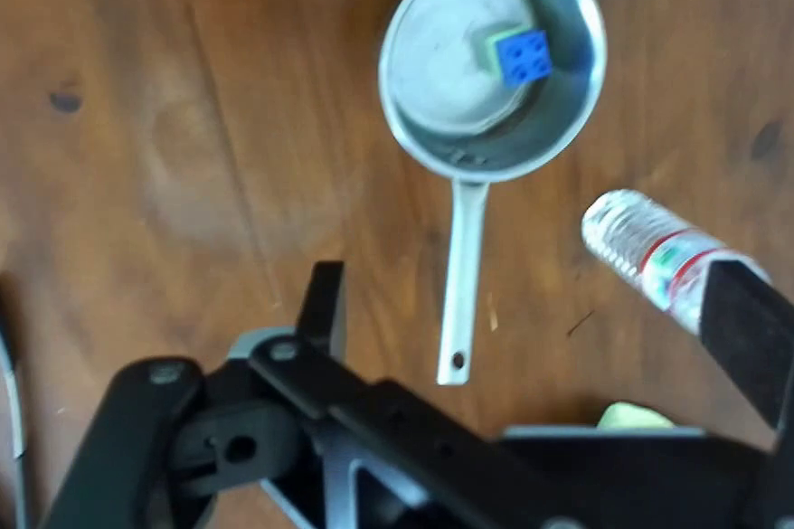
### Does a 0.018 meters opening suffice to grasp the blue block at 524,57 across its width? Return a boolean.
false

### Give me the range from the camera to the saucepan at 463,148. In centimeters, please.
around 50.3 centimeters

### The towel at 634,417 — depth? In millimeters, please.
around 674 millimeters

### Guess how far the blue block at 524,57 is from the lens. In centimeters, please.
around 48.6 centimeters

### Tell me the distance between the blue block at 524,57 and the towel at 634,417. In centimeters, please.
around 40.2 centimeters

